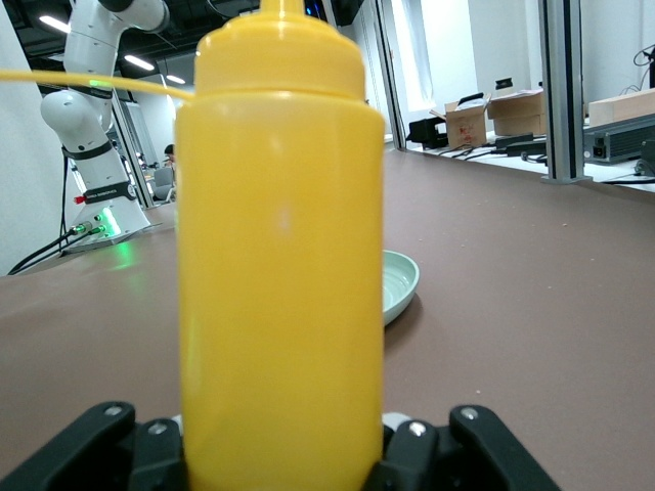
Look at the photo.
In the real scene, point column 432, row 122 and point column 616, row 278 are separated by 139 centimeters, point to point.
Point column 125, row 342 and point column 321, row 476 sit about 41 centimeters from each other.
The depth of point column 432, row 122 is 160 centimeters.
